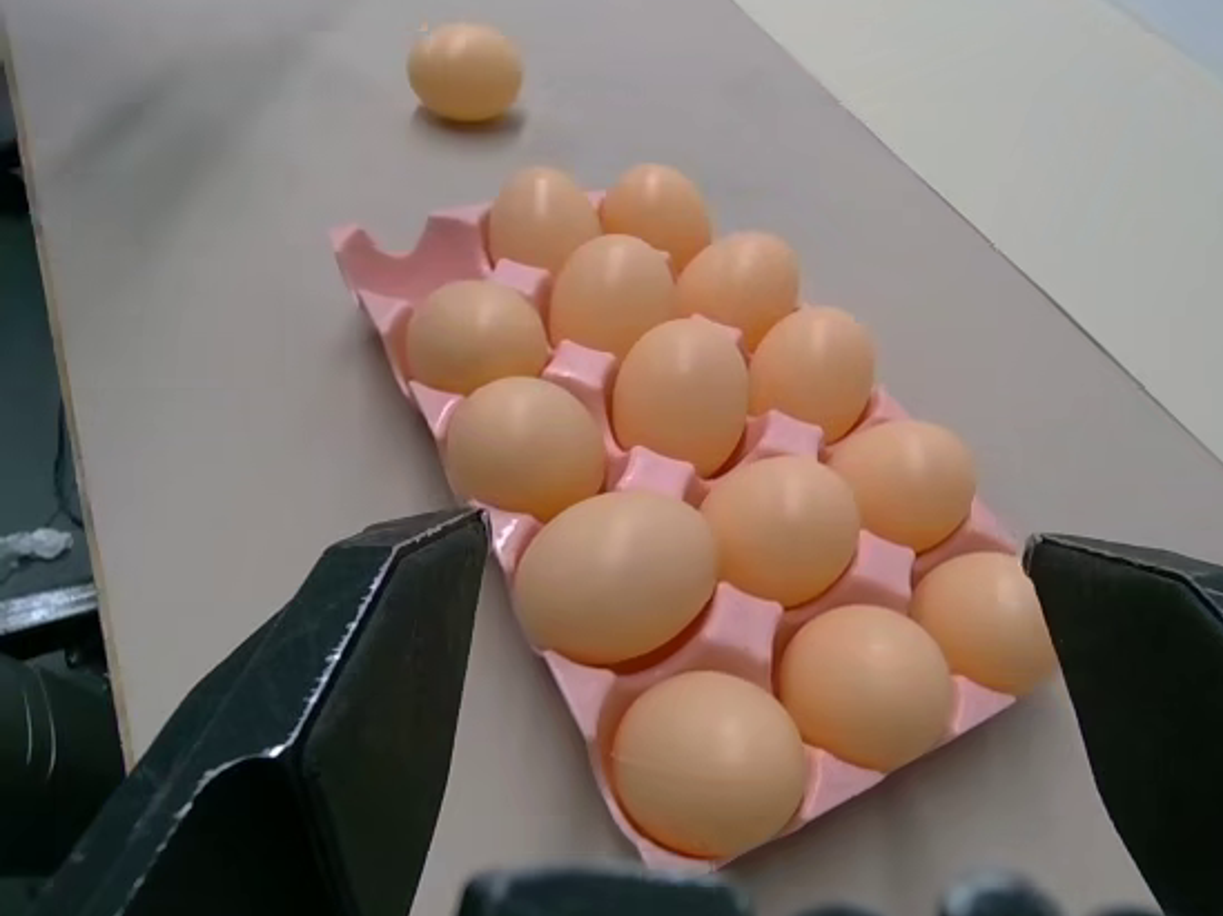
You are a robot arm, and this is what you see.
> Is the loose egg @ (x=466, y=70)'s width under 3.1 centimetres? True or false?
false
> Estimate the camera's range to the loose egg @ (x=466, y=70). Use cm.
37.1 centimetres
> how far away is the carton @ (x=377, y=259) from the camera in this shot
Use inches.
11.2 inches
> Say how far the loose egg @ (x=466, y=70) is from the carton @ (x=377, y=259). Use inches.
5.3 inches
